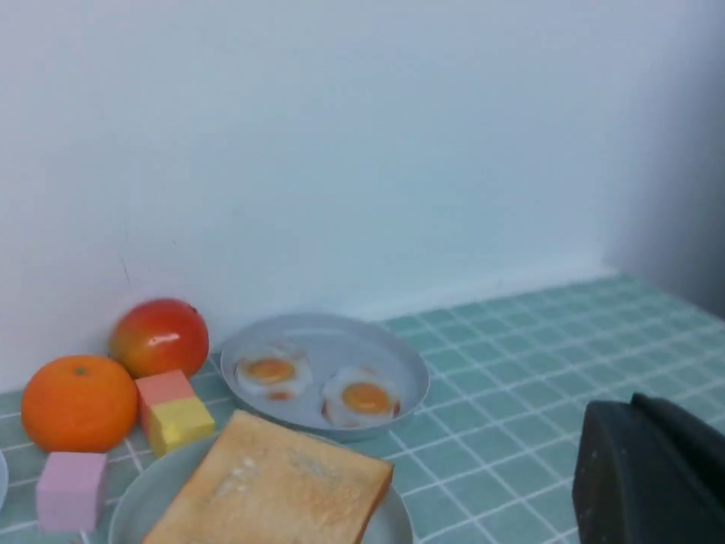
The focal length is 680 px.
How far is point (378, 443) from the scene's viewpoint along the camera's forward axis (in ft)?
1.78

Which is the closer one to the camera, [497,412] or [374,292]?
[497,412]

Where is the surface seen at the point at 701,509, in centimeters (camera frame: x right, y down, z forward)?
(4.3, 3.0, 8.6)

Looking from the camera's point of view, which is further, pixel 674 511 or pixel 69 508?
pixel 69 508

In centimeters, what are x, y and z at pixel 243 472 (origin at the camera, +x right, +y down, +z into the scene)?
(-7.5, 12.6, 42.8)

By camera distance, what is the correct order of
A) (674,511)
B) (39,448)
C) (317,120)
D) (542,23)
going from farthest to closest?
(542,23) → (317,120) → (39,448) → (674,511)

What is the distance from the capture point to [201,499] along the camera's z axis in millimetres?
411

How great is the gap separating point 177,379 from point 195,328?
4.9cm

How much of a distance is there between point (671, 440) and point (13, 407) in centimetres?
53.2

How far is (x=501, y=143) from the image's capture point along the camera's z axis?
742 mm

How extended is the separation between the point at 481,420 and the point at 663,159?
20.94 inches

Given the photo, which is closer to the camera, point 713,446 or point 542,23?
point 713,446

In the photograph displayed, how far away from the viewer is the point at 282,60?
55.2cm

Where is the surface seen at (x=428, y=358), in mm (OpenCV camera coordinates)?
(65, 86, 672)

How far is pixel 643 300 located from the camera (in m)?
0.88

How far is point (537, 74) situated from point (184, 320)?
0.45 metres

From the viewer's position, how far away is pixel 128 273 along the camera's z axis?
560 millimetres

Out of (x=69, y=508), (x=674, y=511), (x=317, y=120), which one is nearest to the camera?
(x=674, y=511)

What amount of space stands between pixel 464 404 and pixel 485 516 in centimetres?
13.6

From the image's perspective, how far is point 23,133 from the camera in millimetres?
469

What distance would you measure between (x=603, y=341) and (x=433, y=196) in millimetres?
253

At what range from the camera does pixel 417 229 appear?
0.73m

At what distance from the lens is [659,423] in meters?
0.10
